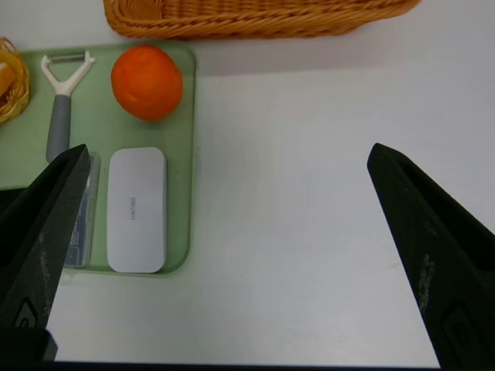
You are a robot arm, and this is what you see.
- Tell me if the orange @ [147, 83] would slide into a 48 millimetres opening without touching the sides.
- No
